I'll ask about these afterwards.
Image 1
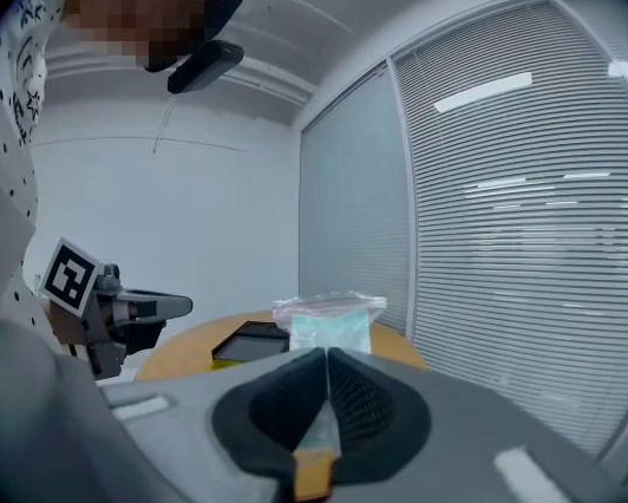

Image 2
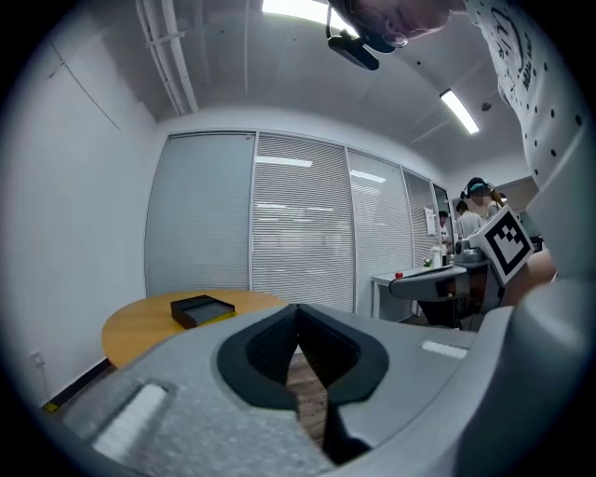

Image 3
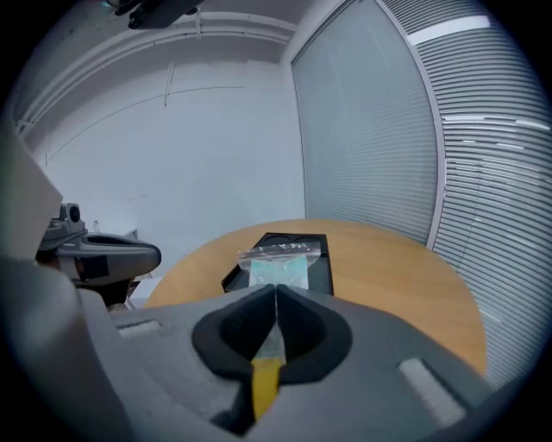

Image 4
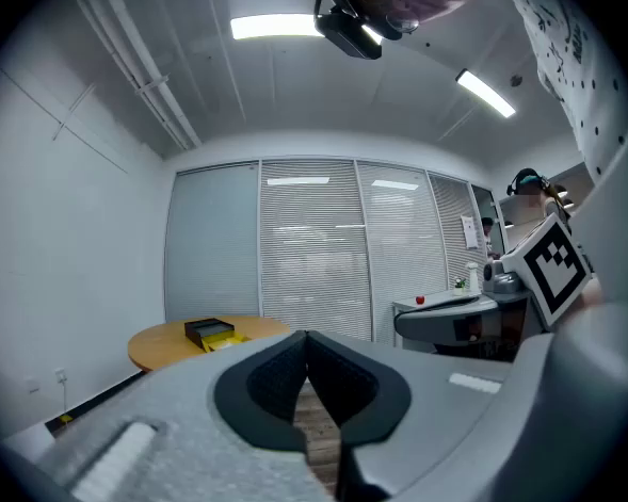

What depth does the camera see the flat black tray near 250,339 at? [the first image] Approx. 0.558 meters.
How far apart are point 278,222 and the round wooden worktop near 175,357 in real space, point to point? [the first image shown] Approx. 1.484 meters.
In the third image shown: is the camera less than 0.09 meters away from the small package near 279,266 No.
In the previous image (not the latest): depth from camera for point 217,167 Approx. 1.178 meters.
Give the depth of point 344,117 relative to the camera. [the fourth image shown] Approx. 2.008 meters.
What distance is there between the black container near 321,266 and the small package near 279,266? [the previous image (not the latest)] Approx. 0.193 meters.
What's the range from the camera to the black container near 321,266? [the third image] Approx. 0.274 meters.
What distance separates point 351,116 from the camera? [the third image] Approx. 0.639 meters.
